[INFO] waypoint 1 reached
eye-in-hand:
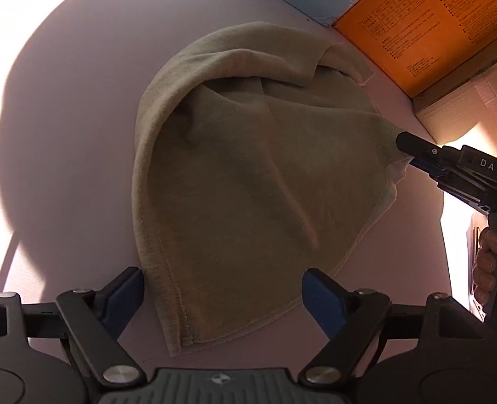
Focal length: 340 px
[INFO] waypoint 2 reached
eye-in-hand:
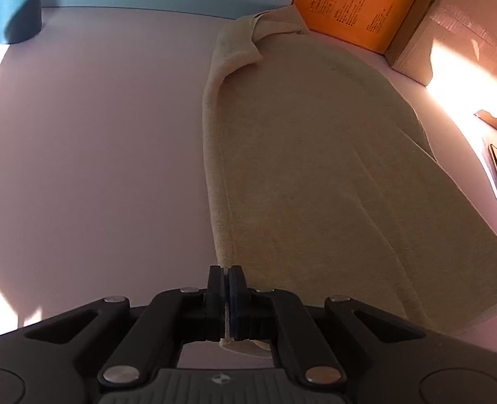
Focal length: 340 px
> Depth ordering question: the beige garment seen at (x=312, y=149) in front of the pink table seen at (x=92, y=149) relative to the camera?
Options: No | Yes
No
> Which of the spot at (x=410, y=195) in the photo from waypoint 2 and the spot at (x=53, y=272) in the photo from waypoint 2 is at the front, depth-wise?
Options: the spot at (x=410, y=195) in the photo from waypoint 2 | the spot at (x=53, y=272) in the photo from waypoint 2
the spot at (x=53, y=272) in the photo from waypoint 2
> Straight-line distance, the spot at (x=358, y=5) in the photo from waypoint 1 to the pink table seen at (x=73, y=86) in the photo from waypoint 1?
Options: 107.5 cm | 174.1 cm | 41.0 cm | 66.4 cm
41.0 cm
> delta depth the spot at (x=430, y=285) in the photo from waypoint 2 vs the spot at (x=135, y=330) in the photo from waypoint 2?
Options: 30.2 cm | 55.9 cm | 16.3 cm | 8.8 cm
16.3 cm
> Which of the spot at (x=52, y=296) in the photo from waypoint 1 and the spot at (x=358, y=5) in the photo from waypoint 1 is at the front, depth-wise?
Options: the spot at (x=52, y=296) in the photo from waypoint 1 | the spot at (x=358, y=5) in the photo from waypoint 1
the spot at (x=52, y=296) in the photo from waypoint 1
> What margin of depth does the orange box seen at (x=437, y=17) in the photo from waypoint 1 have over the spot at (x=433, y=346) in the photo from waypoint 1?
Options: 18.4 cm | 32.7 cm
32.7 cm
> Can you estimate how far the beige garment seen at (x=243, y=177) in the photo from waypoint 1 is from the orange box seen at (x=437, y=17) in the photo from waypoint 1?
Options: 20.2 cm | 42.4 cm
42.4 cm
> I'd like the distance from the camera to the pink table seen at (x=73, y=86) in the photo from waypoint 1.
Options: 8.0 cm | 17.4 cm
17.4 cm
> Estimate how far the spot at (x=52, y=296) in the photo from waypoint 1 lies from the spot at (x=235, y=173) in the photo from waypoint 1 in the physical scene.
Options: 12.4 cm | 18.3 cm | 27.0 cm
12.4 cm
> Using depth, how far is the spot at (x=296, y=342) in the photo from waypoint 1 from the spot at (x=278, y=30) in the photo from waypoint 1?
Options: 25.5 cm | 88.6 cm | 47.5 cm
25.5 cm
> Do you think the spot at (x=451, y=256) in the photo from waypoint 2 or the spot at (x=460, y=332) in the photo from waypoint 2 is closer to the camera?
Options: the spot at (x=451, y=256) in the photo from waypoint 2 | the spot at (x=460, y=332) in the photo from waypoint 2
the spot at (x=460, y=332) in the photo from waypoint 2
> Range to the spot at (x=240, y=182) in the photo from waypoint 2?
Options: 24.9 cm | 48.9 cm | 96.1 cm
24.9 cm
